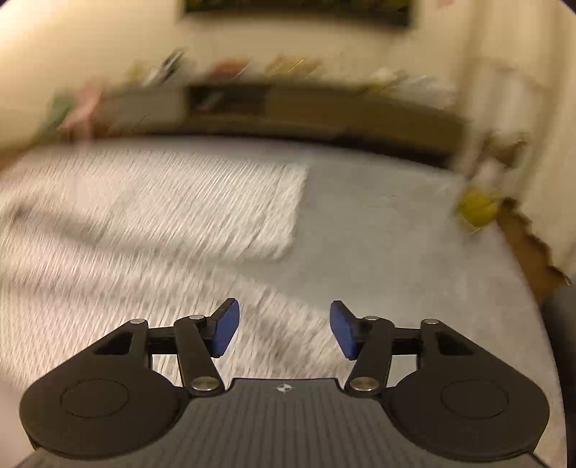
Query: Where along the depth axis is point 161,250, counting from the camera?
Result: Around 0.251m
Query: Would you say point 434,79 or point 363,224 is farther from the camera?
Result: Point 434,79
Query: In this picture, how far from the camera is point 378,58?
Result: Around 1.360m
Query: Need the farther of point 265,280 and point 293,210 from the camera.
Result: Point 293,210
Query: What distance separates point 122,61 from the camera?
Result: Around 1.449m
